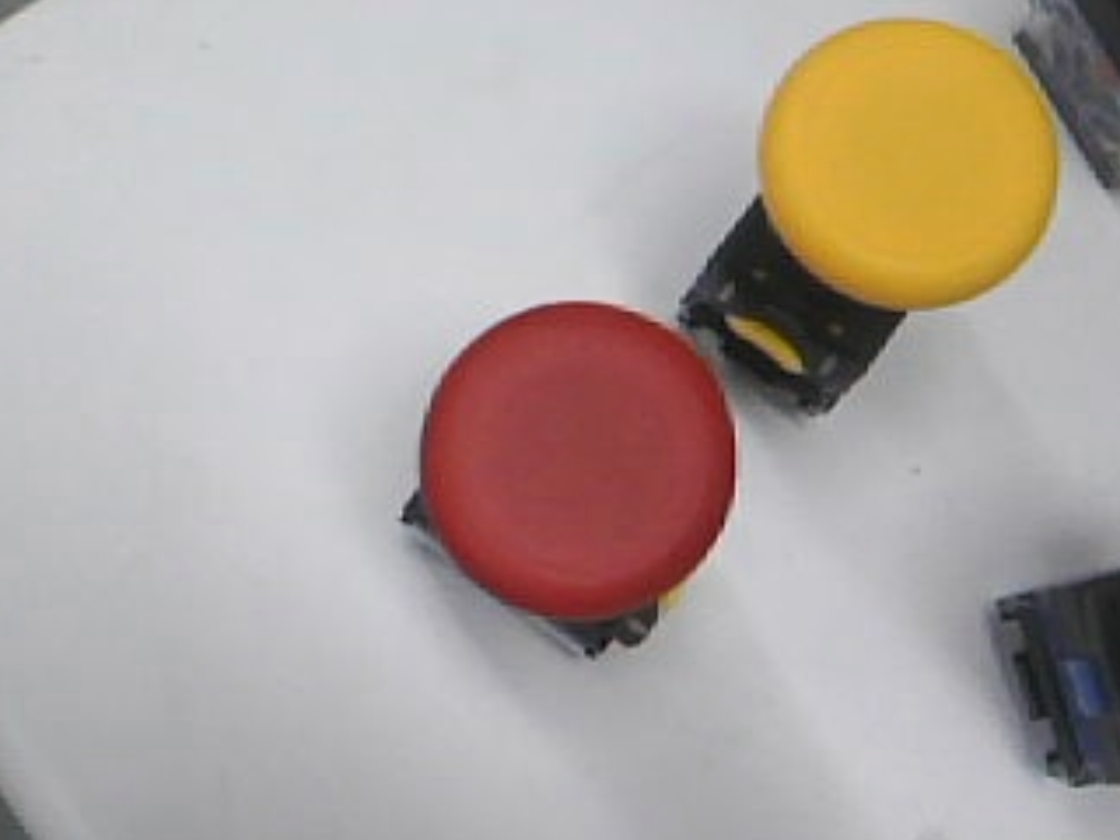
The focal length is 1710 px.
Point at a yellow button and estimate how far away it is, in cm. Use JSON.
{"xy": [908, 152], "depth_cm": 21.5}
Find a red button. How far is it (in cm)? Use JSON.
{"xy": [579, 449], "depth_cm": 20.3}
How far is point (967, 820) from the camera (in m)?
0.270
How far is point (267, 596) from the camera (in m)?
0.270
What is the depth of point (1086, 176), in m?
0.297
